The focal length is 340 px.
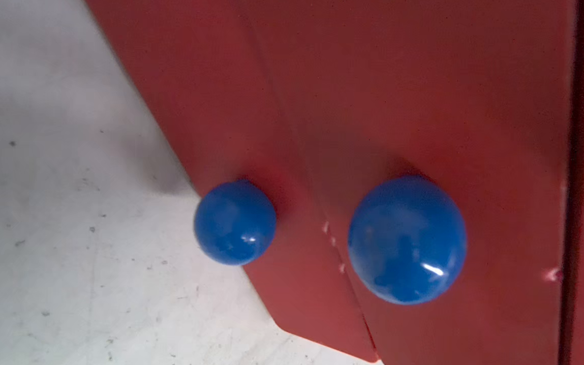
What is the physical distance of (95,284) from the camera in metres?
0.137

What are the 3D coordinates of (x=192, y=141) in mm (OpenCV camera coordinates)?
(-38, -15, 143)

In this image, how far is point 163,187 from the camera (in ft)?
0.519

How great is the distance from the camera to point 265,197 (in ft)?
0.438

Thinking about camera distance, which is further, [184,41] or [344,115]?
[184,41]

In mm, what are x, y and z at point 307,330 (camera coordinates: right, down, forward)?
(9, 75, 181)

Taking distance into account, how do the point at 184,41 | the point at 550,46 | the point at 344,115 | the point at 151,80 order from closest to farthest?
the point at 550,46 < the point at 344,115 < the point at 184,41 < the point at 151,80

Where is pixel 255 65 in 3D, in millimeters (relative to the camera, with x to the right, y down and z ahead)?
(-9, -31, 101)

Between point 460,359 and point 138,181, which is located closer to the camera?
point 460,359

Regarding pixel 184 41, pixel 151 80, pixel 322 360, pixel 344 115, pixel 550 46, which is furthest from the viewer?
pixel 322 360

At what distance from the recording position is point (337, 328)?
0.525 ft

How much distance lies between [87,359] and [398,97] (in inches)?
5.52

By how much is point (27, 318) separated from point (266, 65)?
11.0 cm

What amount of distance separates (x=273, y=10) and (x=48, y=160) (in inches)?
3.64

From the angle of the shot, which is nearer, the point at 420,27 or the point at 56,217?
the point at 420,27

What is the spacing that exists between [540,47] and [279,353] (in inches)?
8.20

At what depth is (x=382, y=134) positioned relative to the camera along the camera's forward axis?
0.086m

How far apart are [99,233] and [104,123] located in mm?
39

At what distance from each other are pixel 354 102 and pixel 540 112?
41mm

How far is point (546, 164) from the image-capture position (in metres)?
0.066

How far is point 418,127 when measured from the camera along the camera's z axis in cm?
7.9

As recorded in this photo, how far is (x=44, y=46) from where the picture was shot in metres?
0.127

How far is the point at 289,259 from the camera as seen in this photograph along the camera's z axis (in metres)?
0.150
